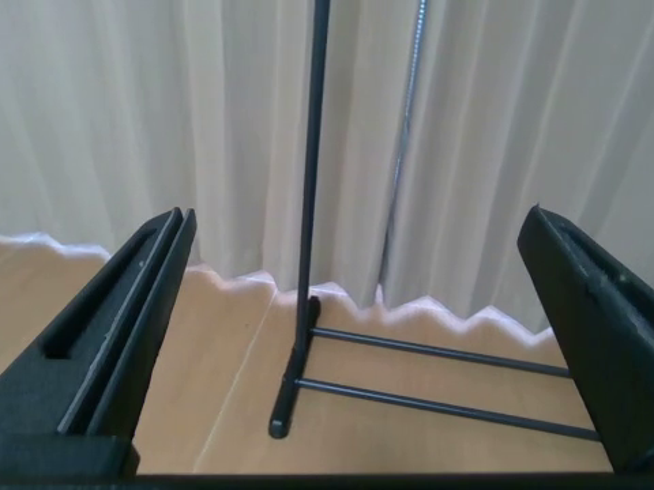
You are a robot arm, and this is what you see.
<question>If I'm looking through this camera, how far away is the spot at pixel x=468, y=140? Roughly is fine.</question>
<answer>960 millimetres.</answer>
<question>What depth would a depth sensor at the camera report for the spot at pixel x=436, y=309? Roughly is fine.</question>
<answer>1206 millimetres.</answer>
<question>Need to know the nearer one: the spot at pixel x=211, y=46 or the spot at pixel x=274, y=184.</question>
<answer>The spot at pixel x=211, y=46.</answer>
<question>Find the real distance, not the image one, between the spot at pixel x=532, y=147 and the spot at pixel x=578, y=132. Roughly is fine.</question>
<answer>90 millimetres.</answer>
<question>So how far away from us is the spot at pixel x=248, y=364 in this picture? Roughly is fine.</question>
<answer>1035 millimetres.</answer>
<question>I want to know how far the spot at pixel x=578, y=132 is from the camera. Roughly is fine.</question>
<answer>902 millimetres.</answer>
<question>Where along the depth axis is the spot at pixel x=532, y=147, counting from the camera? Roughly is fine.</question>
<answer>949 millimetres.</answer>
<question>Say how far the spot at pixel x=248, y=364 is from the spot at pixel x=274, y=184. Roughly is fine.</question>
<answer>439 millimetres.</answer>
